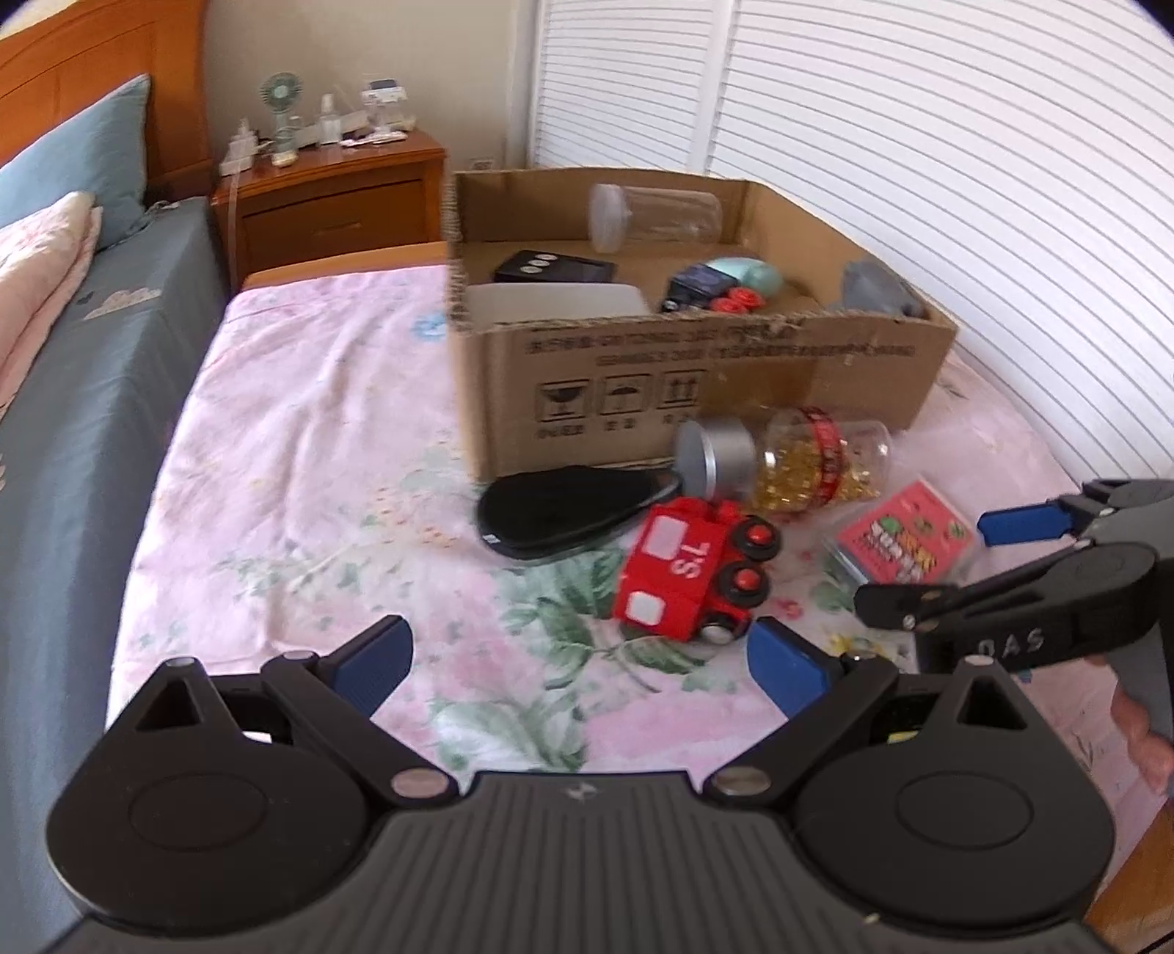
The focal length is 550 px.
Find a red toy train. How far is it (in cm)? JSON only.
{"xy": [690, 577], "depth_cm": 17.6}
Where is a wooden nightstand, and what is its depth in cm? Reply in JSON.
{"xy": [340, 200], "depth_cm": 87.7}
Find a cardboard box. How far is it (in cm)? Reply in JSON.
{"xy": [601, 389], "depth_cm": 20.5}
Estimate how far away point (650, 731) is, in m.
0.166
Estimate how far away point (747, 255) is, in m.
0.406
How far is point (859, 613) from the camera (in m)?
0.191
